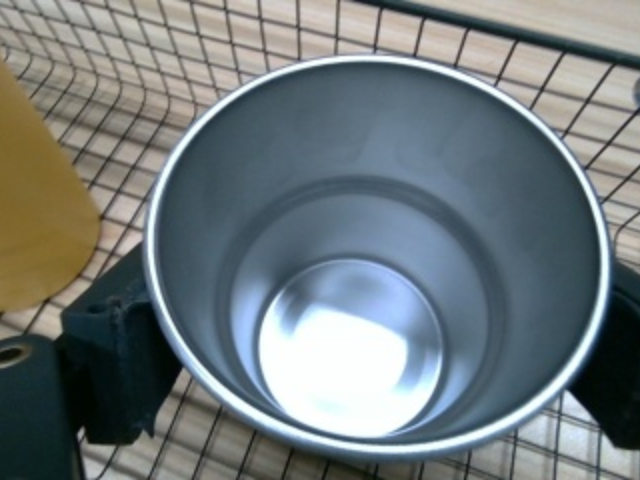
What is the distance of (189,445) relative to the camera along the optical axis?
0.139 meters

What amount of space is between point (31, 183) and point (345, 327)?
99mm

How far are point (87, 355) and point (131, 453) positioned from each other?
0.094 meters

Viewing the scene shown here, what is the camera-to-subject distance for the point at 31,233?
0.430ft

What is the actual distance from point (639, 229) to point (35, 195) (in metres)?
0.216

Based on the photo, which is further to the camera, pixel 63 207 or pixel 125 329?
pixel 63 207

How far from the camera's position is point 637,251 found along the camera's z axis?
16.7 cm

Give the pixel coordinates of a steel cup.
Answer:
(379,249)

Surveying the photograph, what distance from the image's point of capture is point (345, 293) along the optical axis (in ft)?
0.421

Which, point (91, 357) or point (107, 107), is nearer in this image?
point (91, 357)

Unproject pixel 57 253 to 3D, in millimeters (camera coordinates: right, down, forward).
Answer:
(-88, 4, 146)

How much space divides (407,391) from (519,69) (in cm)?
17.3

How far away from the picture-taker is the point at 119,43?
22.1 cm

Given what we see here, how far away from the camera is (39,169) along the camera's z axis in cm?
12.6

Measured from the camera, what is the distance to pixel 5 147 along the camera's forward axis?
0.111 meters

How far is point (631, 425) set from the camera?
67 millimetres

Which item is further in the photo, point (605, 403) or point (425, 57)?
point (425, 57)

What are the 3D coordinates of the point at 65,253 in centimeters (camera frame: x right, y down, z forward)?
(-8.8, 0.4, 15.0)
